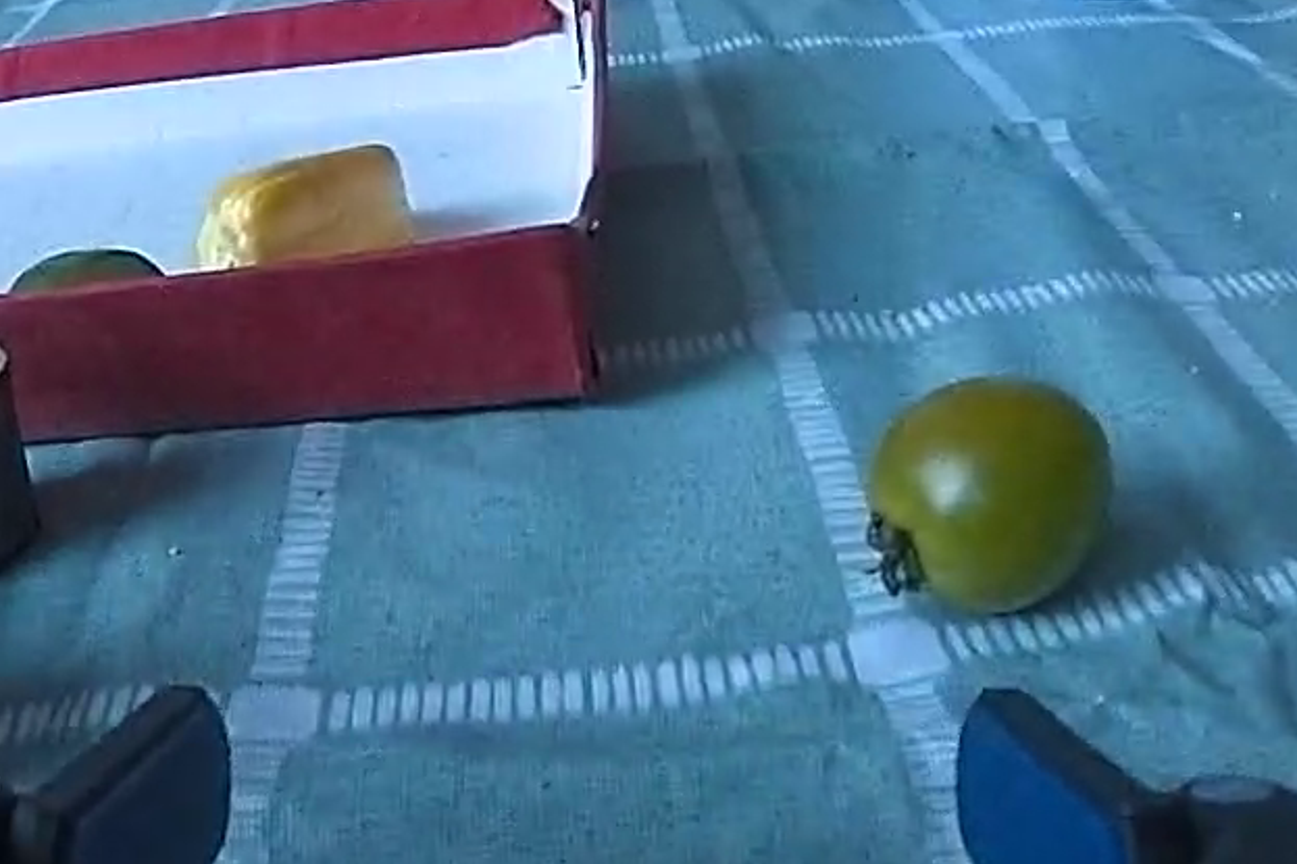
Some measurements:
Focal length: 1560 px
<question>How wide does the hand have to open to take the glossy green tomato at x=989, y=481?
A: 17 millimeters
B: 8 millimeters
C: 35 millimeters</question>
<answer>C: 35 millimeters</answer>
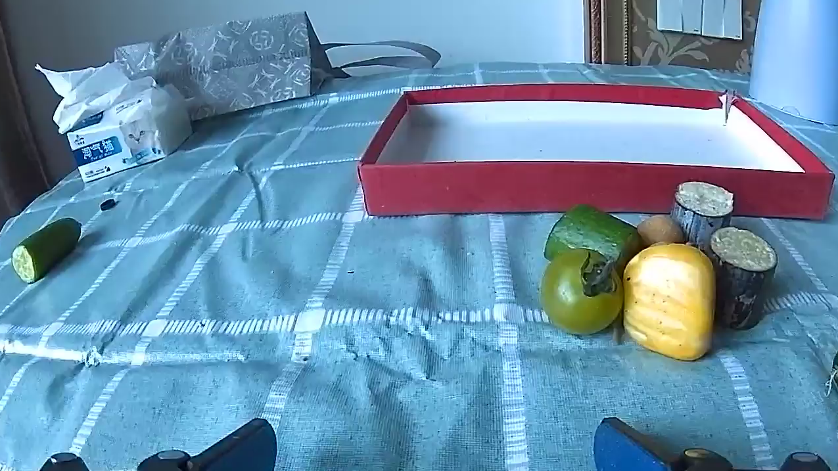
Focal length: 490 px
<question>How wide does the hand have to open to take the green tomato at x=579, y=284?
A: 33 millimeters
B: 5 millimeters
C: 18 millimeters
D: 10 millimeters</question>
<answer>A: 33 millimeters</answer>
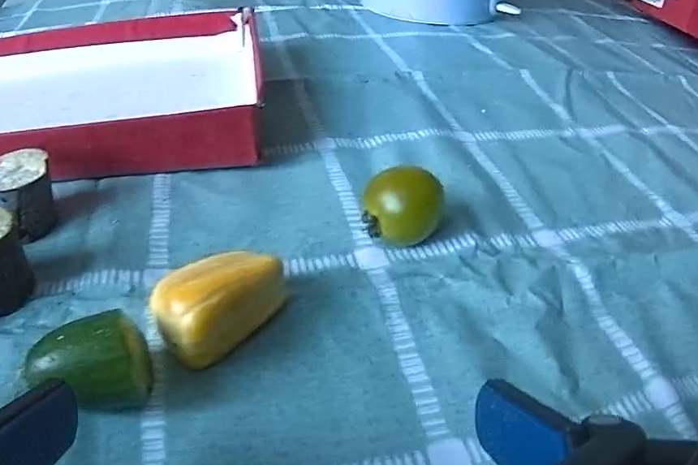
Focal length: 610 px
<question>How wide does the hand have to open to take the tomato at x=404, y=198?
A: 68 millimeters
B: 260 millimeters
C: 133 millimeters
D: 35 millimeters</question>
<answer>D: 35 millimeters</answer>
